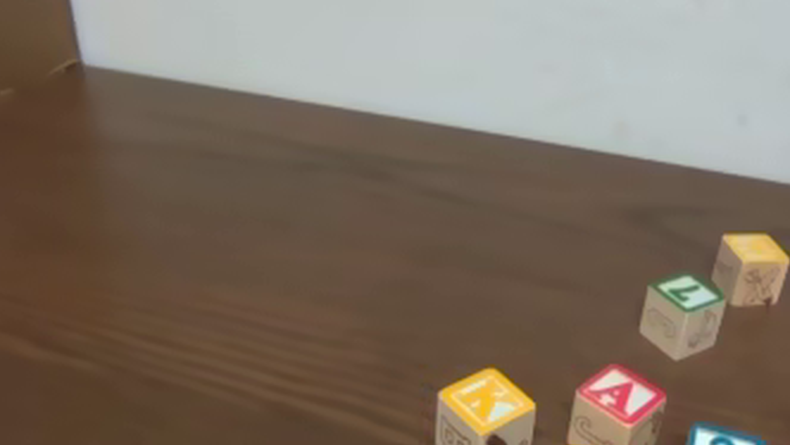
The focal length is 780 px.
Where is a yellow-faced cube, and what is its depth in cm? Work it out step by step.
Pixel: (750, 270)
Edge pixels: (715, 270), (788, 270)
Span in pixels = 788 − 715 = 73 px
Physical span ≈ 4.0 cm
Distance from the camera = focal length × physical span ÷ span in pixels = 780 × 4.0 ÷ 73 = 42.7 cm
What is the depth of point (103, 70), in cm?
69.1
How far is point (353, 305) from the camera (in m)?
0.41
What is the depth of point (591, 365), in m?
0.39
